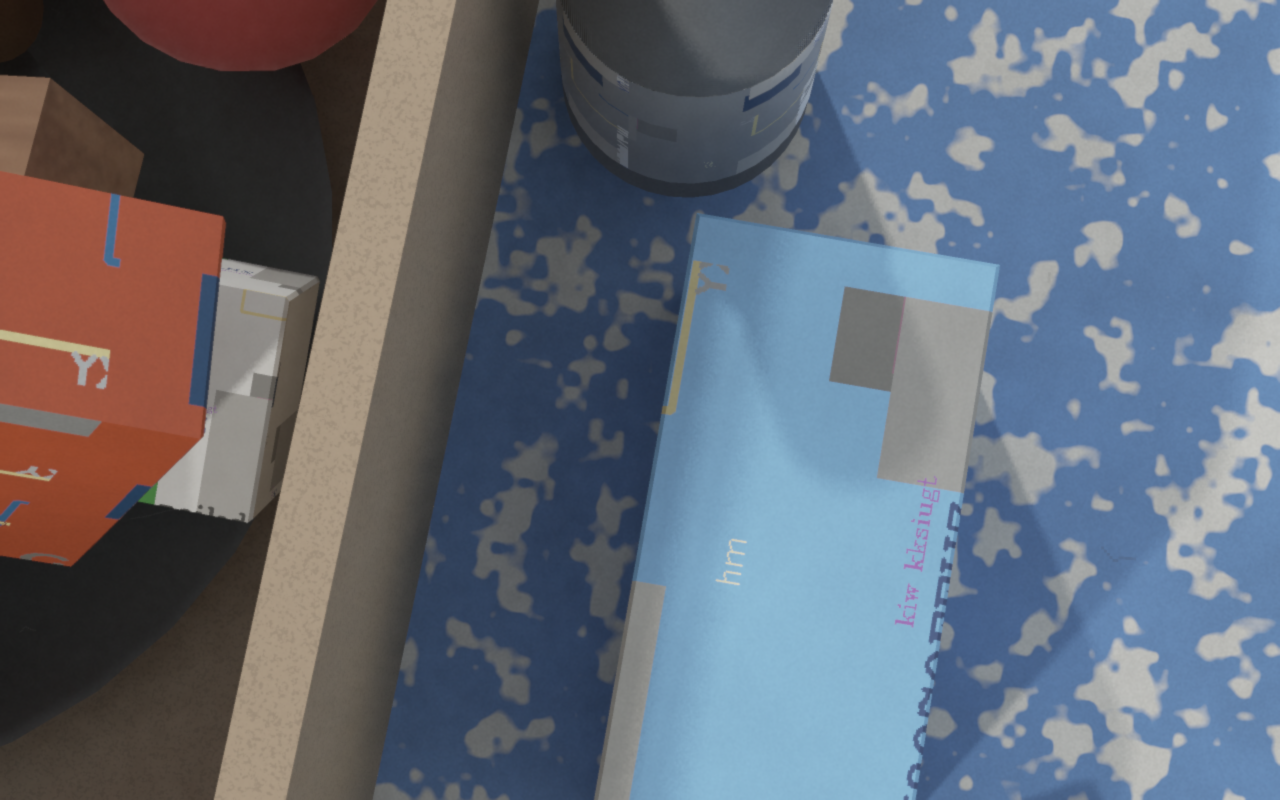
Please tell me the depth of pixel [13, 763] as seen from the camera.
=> I'd say 0.67 meters.
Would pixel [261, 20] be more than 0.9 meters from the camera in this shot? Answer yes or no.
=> No.
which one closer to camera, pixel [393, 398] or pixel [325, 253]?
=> Pixel [393, 398] sits closer.
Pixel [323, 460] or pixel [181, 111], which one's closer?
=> Pixel [323, 460] sits closer.
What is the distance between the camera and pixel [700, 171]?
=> Its depth is about 0.66 meters.
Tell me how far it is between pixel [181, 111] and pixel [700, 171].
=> My estimate is 0.12 meters.
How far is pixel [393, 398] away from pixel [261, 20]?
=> Looks like 0.11 meters.
